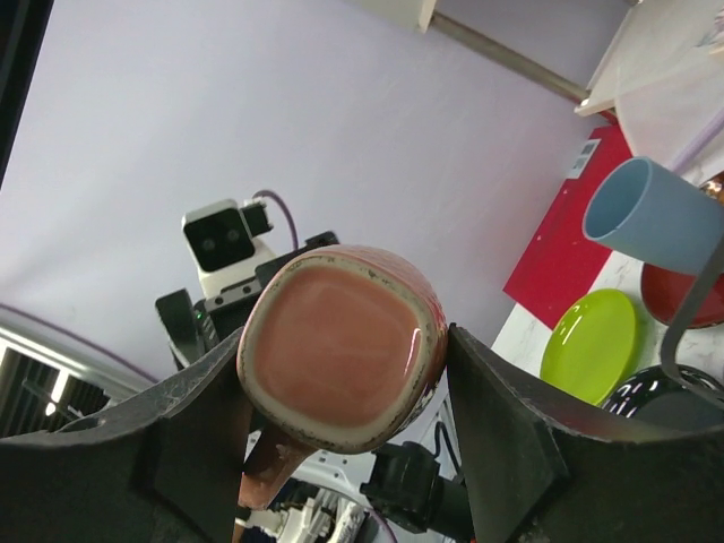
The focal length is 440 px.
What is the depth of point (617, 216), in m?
0.407
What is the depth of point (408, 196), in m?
0.783
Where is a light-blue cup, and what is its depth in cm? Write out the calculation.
Pixel: (645, 214)
Endpoints: (634, 257), (679, 177)
Size in the image = sqrt((679 - 634)^2 + (257 - 177)^2) = 92 px
True size ≈ 7.0 cm
Depth = focal length * true size / size in the image = 440 * 7.0 / 92 = 33.5 cm
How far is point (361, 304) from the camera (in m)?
0.109
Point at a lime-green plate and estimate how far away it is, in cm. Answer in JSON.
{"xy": [589, 355], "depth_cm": 48.6}
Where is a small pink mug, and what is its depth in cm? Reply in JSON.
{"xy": [341, 362], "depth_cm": 10.8}
